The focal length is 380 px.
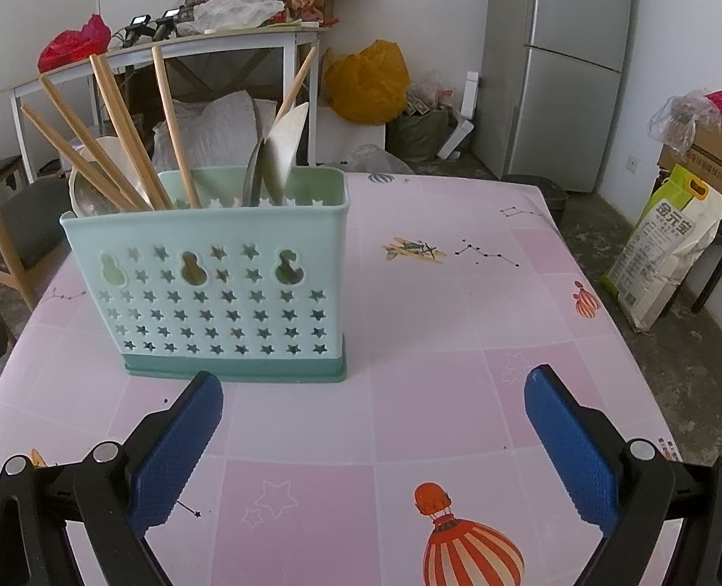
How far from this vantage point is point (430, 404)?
0.27 metres

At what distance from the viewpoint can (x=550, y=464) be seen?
22.1 centimetres

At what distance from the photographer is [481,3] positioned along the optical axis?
62.69 inches

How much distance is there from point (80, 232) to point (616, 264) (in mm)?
1392

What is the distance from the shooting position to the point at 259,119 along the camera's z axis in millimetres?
1461

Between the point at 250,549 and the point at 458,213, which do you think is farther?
the point at 458,213

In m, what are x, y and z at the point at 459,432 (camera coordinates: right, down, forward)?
(0.069, 0.100, 0.246)

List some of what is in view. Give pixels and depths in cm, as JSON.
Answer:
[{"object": "grey refrigerator", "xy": [564, 38], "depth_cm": 124.5}]

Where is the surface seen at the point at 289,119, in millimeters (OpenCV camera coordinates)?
(-39, -93, 184)

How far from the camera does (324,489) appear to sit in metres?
0.21

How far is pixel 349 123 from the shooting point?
1665 mm

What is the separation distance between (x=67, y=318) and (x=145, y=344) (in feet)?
0.50

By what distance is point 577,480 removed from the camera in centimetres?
6.6

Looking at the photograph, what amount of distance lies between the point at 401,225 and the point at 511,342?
0.22 meters

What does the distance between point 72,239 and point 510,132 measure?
1872 millimetres

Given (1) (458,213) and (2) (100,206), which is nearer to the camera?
(2) (100,206)

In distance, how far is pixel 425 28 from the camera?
1.70 m

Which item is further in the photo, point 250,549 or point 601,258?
point 601,258
